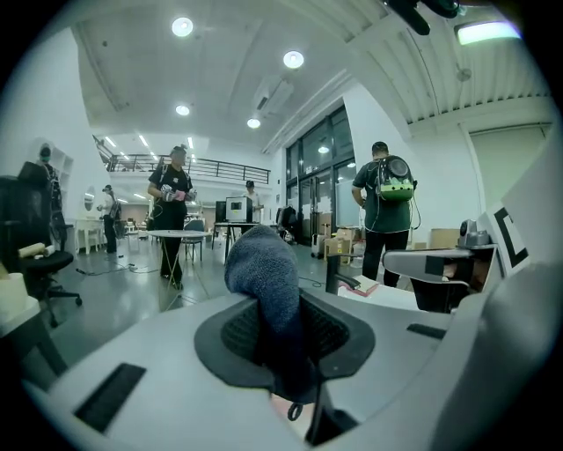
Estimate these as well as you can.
For this image, is pixel 216,123 less than 7.5 meters away from the camera? yes
What depth would a depth sensor at the camera report for pixel 360,297? Use metres. Just the number. 0.42
Estimate the camera's range to pixel 298,116. Use metres. Just the number. 3.84
How far away does pixel 359,264 sit from the point where this was shot? Use metres. Just the number. 2.16
Pixel 178,296 is how far from the camera? Use metres. Just the number. 1.07
depth of pixel 162,277
Use metres. Just the number. 1.39
